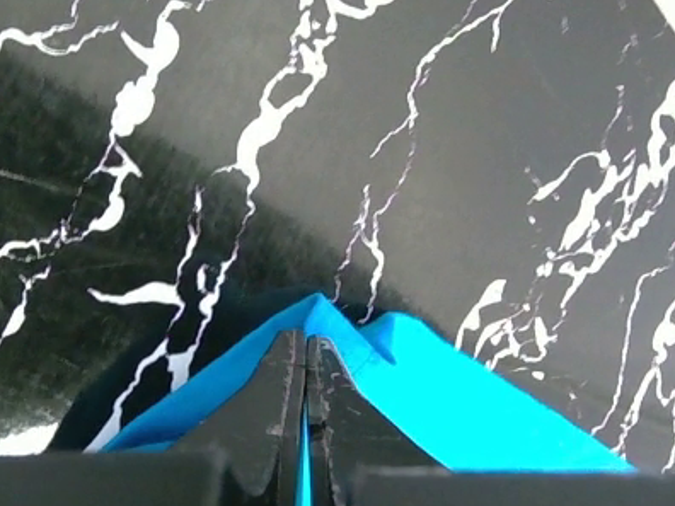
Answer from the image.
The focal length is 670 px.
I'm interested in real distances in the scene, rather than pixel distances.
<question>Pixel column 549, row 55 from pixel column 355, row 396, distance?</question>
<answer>17.1 cm</answer>
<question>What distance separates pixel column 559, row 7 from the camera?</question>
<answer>23.2 cm</answer>
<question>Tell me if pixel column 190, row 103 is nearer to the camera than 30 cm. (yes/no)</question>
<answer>Yes</answer>
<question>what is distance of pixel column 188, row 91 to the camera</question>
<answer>16.5 cm</answer>
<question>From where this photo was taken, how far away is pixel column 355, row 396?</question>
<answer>10.7 cm</answer>
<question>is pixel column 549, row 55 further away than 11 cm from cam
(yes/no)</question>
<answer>Yes</answer>
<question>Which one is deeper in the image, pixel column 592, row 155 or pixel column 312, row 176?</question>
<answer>Pixel column 592, row 155</answer>
